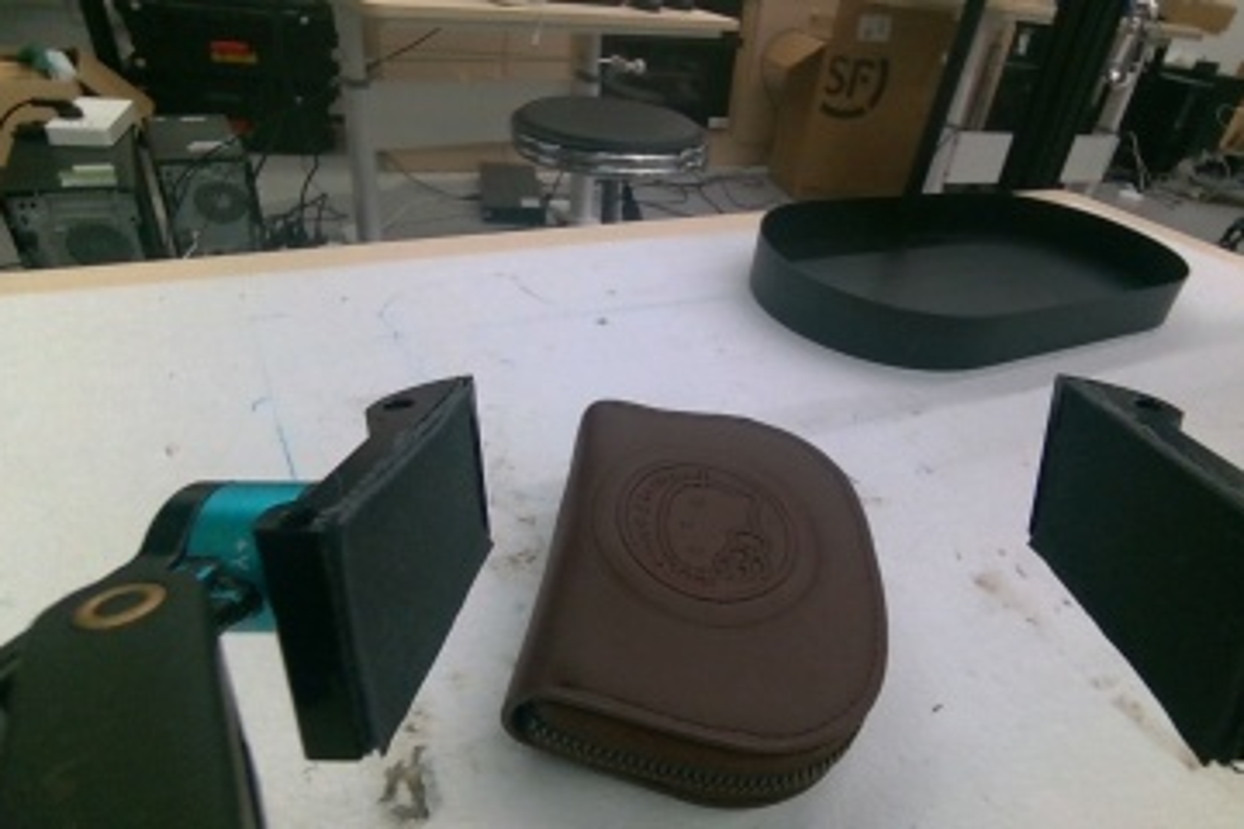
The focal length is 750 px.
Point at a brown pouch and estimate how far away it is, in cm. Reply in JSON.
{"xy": [696, 682], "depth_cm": 16.3}
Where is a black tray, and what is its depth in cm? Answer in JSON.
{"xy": [952, 281], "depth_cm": 46.4}
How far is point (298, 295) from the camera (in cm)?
34.3
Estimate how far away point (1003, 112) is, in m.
2.392
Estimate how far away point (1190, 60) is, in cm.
342.4
